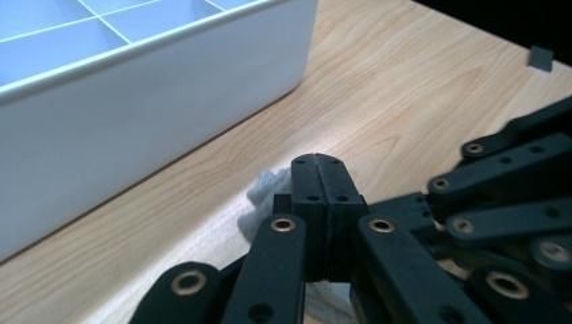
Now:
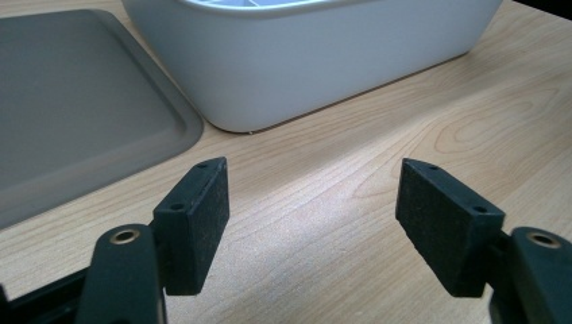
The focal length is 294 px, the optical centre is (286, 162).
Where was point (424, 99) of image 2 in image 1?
[196, 198]
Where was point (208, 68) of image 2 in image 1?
out of view
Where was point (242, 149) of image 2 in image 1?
out of view
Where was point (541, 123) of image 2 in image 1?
hidden
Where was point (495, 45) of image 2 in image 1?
[341, 66]
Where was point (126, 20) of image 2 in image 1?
out of view
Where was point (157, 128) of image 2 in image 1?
out of view
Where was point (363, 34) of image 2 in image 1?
out of view
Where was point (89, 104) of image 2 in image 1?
out of view
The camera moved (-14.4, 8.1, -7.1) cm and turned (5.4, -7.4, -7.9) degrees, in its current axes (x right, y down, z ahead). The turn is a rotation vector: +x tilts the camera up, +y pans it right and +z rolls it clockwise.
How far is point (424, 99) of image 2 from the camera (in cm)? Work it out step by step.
In image 1: (196, 198)
Lens distortion: small
With the camera's turn undone = (196, 198) rotated by (-5.4, 7.4, 7.9) degrees = (229, 215)
Disparity in x = 229 - 424 = -195 px
Pixels from centre = 229 - 286 = -57 px
Depth = (focal length × move right - pixels from centre × move ahead) / disparity = (294 × (-14.4) - (-57) × (-7.1)) / (-195) = (-4233.6 - 404.7) / (-195) = -4638.3 / (-195) = 23.8 cm
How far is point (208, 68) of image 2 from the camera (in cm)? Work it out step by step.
In image 1: out of view, so can't triangulate
Depth ≈ 15.3 cm
